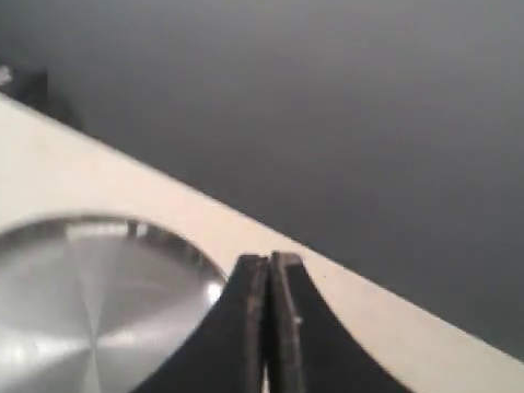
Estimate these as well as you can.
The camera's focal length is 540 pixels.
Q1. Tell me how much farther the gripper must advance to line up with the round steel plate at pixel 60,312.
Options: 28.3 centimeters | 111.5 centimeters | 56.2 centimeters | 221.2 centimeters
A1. 28.3 centimeters

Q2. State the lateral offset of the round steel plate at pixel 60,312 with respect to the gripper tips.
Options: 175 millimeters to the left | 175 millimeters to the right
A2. 175 millimeters to the left

